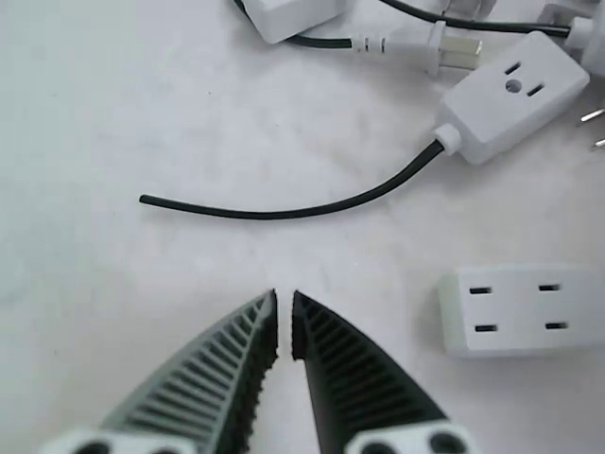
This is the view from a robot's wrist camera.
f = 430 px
For this image, is the spot at pixel (561, 154) less than 0.37 metres away from the camera?
yes

Quick one: depth of the spot at pixel (293, 255)?
0.169 metres

does the spot at pixel (527, 425) sit further than 0.2 metres away from the lens
no

The spot at pixel (541, 196) and the spot at pixel (5, 178): which of them is farther from the lens?
the spot at pixel (5, 178)

depth from camera for the spot at pixel (55, 133)
0.206 metres

Range to the spot at pixel (57, 326)?
0.178 metres

How long would a straight line from the spot at pixel (561, 154) to the spot at pixel (57, 326) be?
0.212 metres

Tell me how far it is between the spot at pixel (293, 255) and the spot at pixel (55, 133).
0.133 metres

